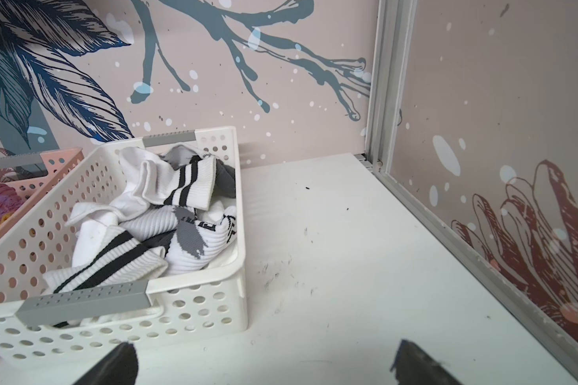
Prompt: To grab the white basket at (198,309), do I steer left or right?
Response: Left

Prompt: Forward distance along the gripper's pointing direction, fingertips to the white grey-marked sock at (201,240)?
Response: 13.9 centimetres

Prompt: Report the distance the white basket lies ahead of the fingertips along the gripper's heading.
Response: 7.3 centimetres

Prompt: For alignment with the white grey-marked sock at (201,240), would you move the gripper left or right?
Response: Left

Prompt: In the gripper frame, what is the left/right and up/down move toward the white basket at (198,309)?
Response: 4.7 centimetres left, 5.7 centimetres down

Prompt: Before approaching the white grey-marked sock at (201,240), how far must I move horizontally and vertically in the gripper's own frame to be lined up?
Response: 5.9 centimetres left, 4.7 centimetres down

